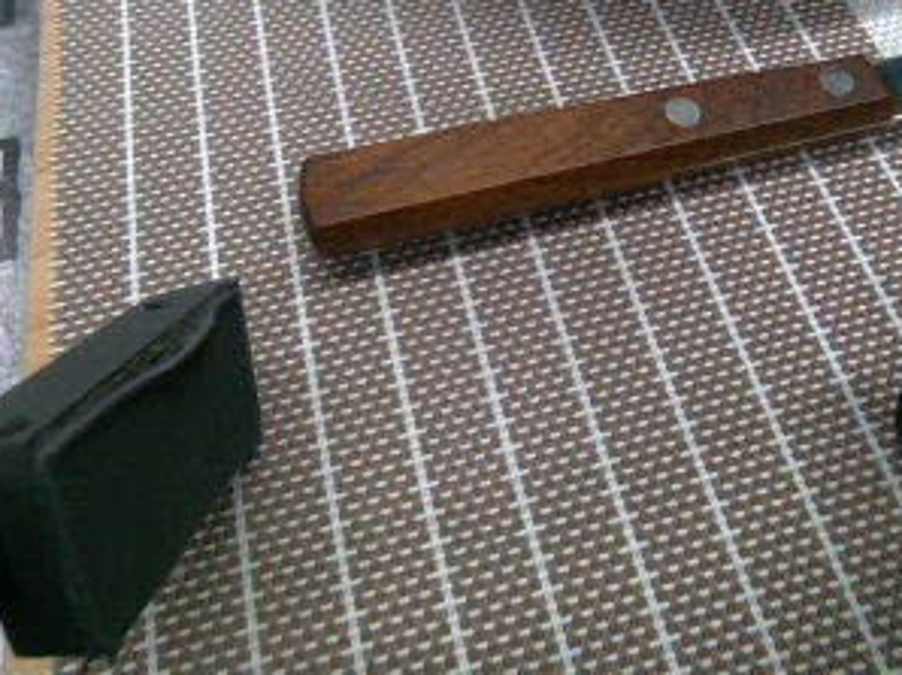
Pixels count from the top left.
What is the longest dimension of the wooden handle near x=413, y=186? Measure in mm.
97 millimeters

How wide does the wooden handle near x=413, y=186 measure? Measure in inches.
0.6 inches

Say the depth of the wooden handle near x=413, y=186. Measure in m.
0.100 meters

